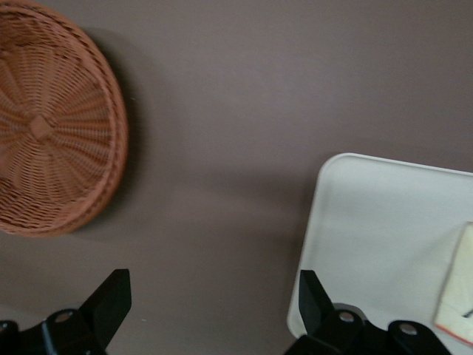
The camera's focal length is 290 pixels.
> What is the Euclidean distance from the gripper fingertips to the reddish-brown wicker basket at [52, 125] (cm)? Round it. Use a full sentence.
Measured at the fingertips, my distance to the reddish-brown wicker basket at [52, 125] is 36 cm.
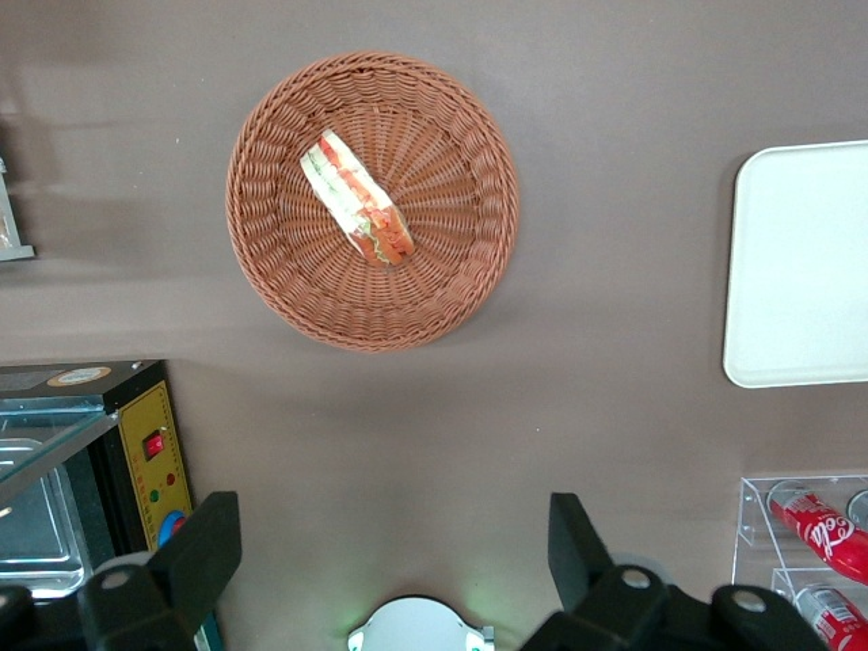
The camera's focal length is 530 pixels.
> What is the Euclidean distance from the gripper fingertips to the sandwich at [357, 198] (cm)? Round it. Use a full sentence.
Measured at the fingertips, my distance to the sandwich at [357, 198] is 35 cm.
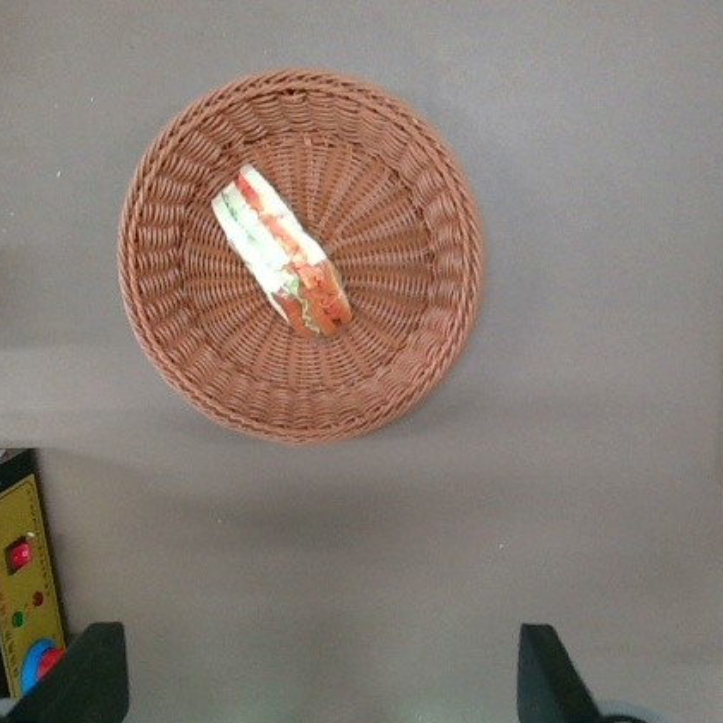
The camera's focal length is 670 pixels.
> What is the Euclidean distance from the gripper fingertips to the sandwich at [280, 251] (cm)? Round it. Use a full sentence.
Measured at the fingertips, my distance to the sandwich at [280, 251] is 36 cm.
